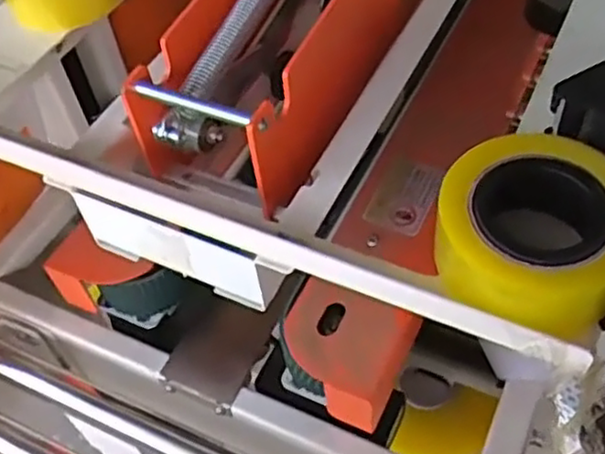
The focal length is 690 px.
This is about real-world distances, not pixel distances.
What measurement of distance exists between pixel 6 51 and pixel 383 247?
1.146 ft

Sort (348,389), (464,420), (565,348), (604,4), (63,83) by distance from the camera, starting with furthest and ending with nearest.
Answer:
(464,420) > (63,83) > (604,4) > (348,389) > (565,348)

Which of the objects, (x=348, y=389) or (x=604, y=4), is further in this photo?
(x=604, y=4)

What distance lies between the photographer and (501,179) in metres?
0.454

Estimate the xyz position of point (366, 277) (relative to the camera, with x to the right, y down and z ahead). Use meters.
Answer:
(0.037, 0.029, 0.401)

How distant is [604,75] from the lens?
0.421 meters

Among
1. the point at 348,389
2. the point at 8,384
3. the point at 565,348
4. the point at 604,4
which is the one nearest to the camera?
the point at 565,348

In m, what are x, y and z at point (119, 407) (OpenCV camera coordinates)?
(-0.159, 0.157, 0.614)

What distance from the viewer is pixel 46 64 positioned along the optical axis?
2.391ft

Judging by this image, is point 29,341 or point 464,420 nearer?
point 29,341

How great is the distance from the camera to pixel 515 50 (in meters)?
0.751

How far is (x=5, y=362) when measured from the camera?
0.645m

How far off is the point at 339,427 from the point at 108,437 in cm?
19.7

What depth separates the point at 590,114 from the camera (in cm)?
41.6

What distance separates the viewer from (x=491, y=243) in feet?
1.196

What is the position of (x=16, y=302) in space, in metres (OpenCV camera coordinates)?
(-0.277, 0.073, 0.690)

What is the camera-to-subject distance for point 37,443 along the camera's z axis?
1.961 feet

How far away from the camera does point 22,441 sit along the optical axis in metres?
0.601

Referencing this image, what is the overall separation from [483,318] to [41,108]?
586 millimetres

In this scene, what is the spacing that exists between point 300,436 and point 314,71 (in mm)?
295

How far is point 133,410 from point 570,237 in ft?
1.298

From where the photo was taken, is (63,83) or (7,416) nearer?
(7,416)

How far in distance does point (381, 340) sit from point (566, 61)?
263 millimetres
